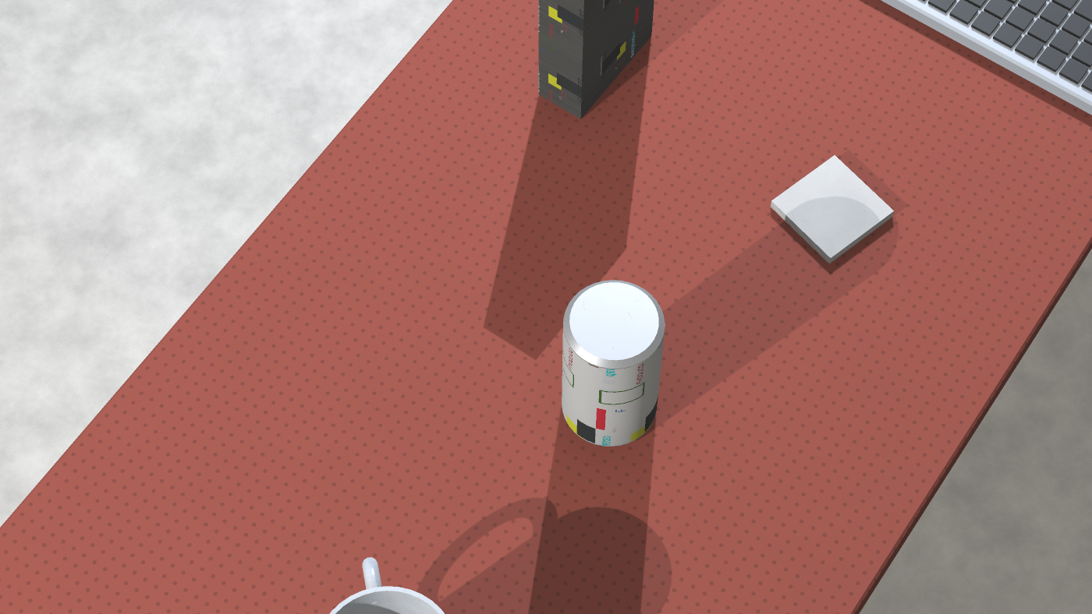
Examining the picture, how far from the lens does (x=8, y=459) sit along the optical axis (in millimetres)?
2262

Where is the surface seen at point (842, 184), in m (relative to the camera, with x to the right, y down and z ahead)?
(0.217, -0.090, 1.632)

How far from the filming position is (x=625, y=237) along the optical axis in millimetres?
1619

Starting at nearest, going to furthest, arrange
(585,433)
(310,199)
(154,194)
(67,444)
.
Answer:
(585,433) → (310,199) → (67,444) → (154,194)

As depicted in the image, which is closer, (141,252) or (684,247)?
(684,247)

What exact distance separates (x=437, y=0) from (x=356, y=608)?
50.62 inches

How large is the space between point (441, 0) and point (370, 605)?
128.2 cm

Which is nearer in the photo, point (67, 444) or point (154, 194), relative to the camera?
point (67, 444)

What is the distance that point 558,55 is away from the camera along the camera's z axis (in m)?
1.620

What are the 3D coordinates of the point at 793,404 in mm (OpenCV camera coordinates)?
(172, 68, 1552)

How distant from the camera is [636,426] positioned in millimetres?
1515

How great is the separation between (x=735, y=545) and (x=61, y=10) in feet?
4.403

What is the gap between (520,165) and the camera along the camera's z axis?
164.9 centimetres

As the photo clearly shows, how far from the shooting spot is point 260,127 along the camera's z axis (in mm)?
2464

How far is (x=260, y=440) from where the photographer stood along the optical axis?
153.7 centimetres

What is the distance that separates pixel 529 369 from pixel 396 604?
0.239 m

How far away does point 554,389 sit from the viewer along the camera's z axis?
1557 millimetres
